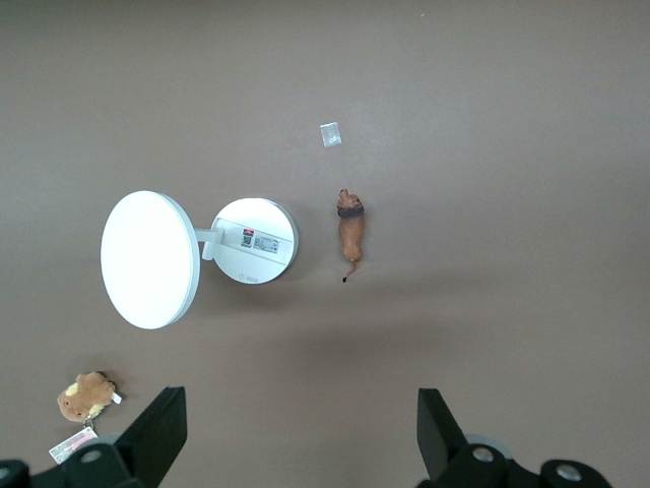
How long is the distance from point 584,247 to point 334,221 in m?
0.341

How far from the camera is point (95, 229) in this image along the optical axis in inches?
23.06

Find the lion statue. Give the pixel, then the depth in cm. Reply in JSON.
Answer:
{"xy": [352, 232], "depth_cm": 50.6}

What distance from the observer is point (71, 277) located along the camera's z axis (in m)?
0.598

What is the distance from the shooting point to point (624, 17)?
0.493m

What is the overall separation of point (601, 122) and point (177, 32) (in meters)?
0.584

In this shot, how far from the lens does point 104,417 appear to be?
62.1 cm

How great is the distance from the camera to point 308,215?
55.7 centimetres

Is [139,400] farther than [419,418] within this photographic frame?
Yes

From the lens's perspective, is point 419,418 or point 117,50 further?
point 117,50

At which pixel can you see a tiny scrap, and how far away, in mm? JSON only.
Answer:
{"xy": [331, 134], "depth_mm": 541}

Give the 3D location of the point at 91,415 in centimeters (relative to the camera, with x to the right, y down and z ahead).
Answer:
(-35.8, 25.2, 59.0)

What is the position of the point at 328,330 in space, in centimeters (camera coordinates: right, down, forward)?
(0.1, 12.0, 57.3)

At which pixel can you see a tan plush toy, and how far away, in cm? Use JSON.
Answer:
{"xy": [87, 398], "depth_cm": 58.5}

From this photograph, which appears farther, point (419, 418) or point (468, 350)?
point (468, 350)

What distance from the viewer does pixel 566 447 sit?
1.841 feet

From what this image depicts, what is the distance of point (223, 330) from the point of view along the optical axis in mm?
588

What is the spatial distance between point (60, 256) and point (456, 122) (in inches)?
24.11

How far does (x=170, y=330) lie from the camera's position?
59.5 cm

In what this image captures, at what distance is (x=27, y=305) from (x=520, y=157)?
76.1 cm
